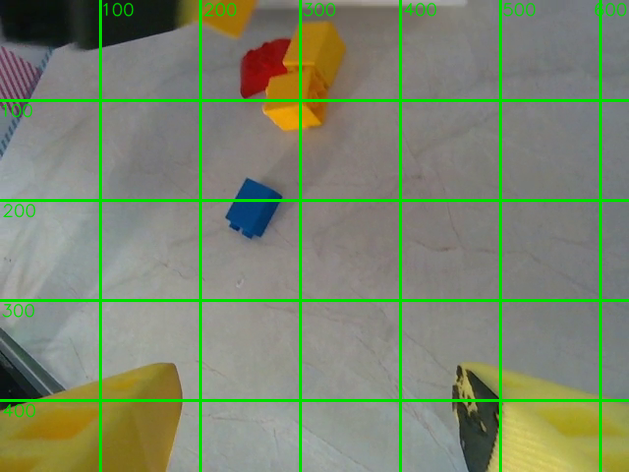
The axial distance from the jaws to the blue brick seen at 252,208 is 21.7 cm.
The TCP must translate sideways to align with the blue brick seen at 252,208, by 4.8 cm to the left.
